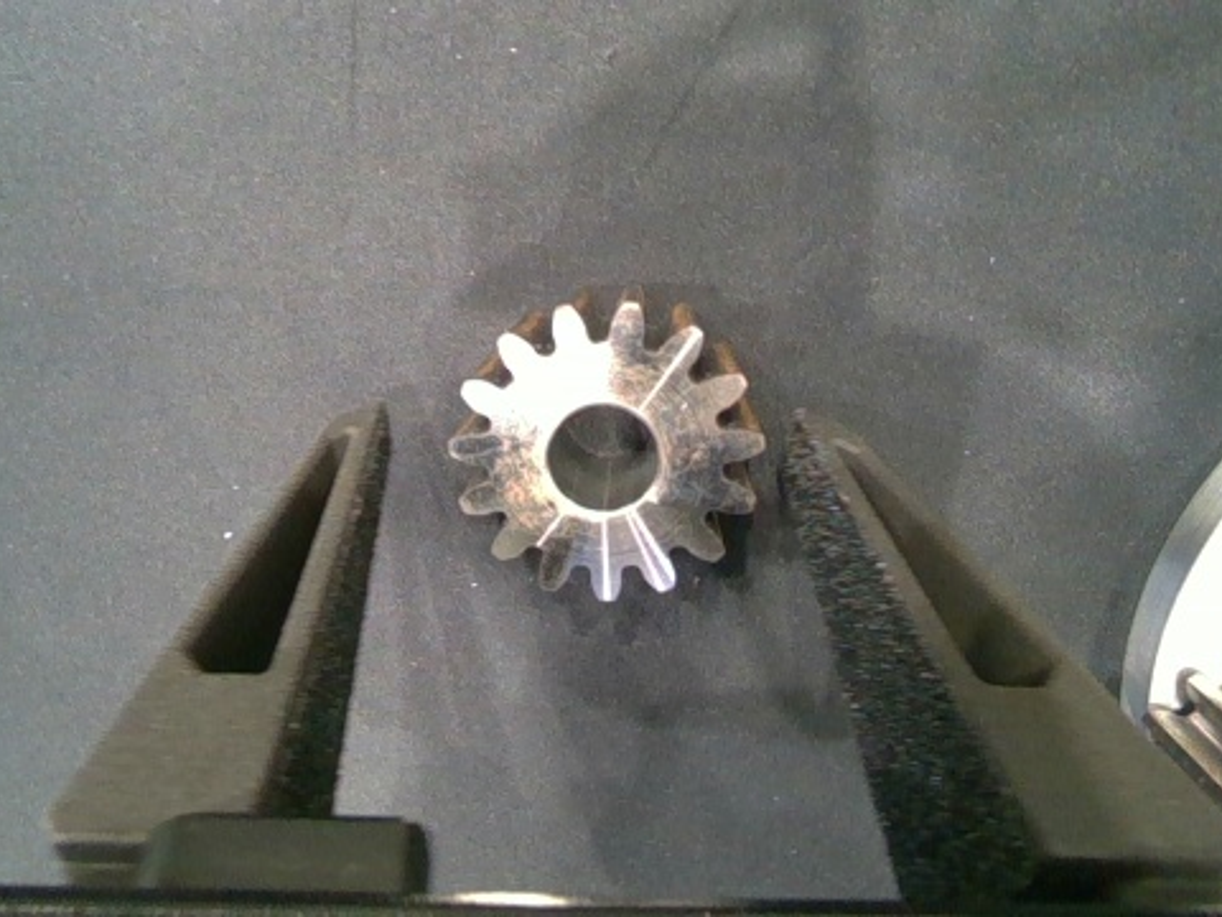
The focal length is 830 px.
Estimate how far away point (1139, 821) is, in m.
0.065
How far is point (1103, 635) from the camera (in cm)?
13.5
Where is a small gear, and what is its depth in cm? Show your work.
Pixel: (604, 449)
Opposite edges: (575, 305), (633, 566)
Span in the image = √((633 - 575)² + (566 - 305)²) = 267 px
Physical span ≈ 4.0 cm
Depth = focal length × physical span / span in the image = 830 × 4.0 / 267 = 12.4 cm
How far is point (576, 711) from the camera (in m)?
0.154
